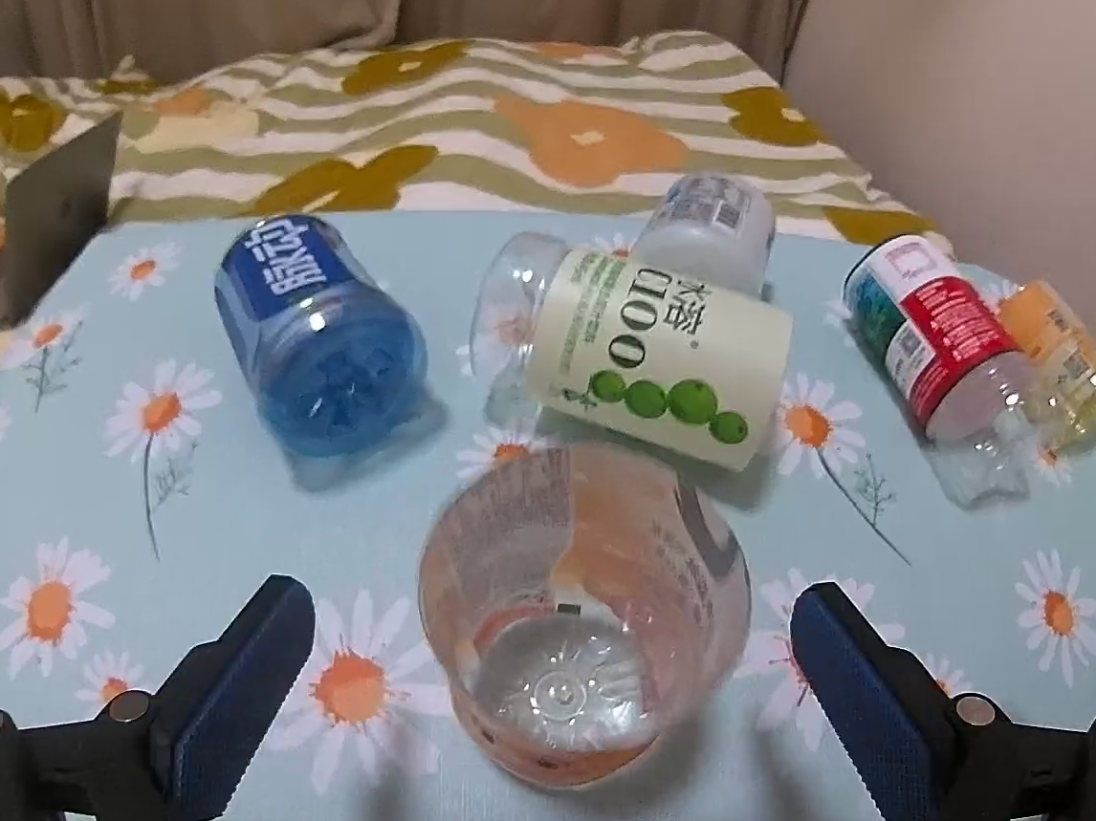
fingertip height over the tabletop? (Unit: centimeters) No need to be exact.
6 cm
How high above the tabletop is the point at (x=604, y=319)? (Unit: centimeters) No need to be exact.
6 cm
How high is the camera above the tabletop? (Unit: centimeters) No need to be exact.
18 cm
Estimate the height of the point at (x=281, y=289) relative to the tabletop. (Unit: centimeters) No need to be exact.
6 cm
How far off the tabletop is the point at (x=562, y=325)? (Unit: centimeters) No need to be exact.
5 cm
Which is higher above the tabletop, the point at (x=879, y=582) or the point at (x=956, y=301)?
the point at (x=956, y=301)
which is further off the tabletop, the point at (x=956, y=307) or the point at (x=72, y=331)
the point at (x=956, y=307)
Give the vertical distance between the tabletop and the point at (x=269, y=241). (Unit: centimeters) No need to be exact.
6 cm
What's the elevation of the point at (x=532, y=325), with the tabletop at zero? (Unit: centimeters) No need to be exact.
5 cm
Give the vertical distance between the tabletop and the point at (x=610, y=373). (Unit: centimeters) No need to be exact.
4 cm
